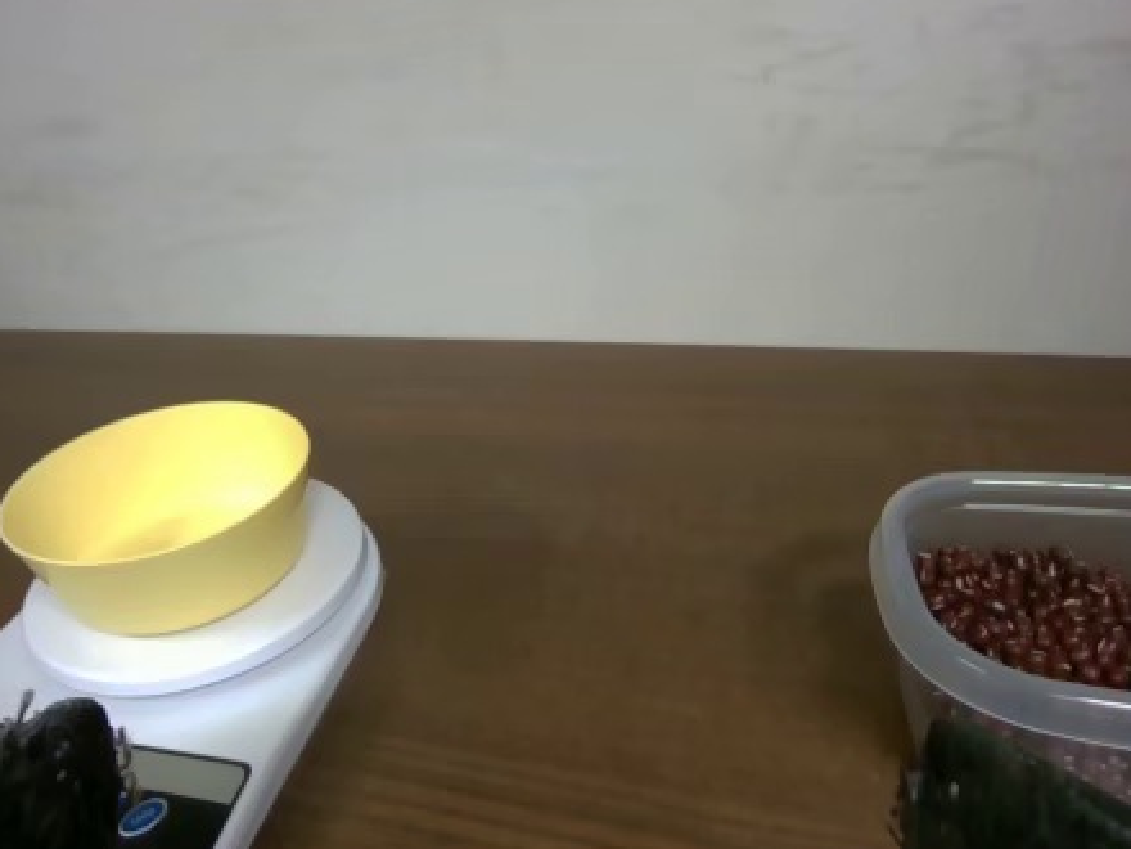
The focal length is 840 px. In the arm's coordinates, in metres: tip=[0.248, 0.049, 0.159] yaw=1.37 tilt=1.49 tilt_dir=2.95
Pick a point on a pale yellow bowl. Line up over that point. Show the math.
Pale yellow bowl: at (150, 518)
Spot straight below the gripper: below the picture
Offset right in the picture ~ -0.183 m
Offset up in the picture ~ 0.249 m
Picture right, in the arm's axes = (cos(yaw), sin(yaw)) = (cos(1.37), sin(1.37)) = (0.199, 0.980)
Picture up, in the arm's axes = (-sin(yaw), cos(yaw)) = (-0.980, 0.199)
Move = offset right * picture right + offset up * picture up = -0.183 * (0.199, 0.980) + 0.249 * (-0.980, 0.199) = (-0.280, -0.130) m
Goal = tip + move = (0.248, 0.049) + (-0.280, -0.130) = (-0.032, -0.081) m
Distance to move = sqrt((-0.280)**2 + (-0.130)**2) = 0.309 m
Lined up before the move (within 0.02 m)? 0.309 >= 0.02, so no
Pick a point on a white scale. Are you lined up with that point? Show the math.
White scale: at (212, 690)
Spot straight below the gripper: below the picture
Offset right in the picture ~ -0.131 m
Offset up in the picture ~ 0.161 m
Picture right, in the arm's axes = (cos(yaw), sin(yaw)) = (cos(1.37), sin(1.37)) = (0.199, 0.980)
Picture up, in the arm's axes = (-sin(yaw), cos(yaw)) = (-0.980, 0.199)
Move = offset right * picture right + offset up * picture up = -0.131 * (0.199, 0.980) + 0.161 * (-0.980, 0.199) = (-0.184, -0.096) m
Goal = tip + move = (0.248, 0.049) + (-0.184, -0.096) = (0.064, -0.047) m
Distance to move = sqrt((-0.184)**2 + (-0.096)**2) = 0.208 m
Lined up (within 0.02 m)? 0.208 >= 0.02, so no
